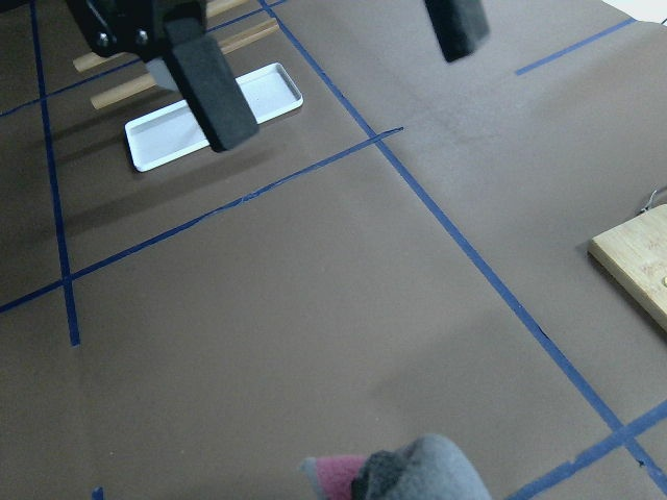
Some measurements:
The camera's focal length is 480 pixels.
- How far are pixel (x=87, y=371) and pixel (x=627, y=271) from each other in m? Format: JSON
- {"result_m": 0.514}
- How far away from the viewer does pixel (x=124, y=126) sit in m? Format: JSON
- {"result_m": 0.698}
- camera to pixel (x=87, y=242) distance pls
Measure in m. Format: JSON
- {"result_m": 0.576}
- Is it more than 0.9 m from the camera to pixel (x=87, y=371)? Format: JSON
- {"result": false}
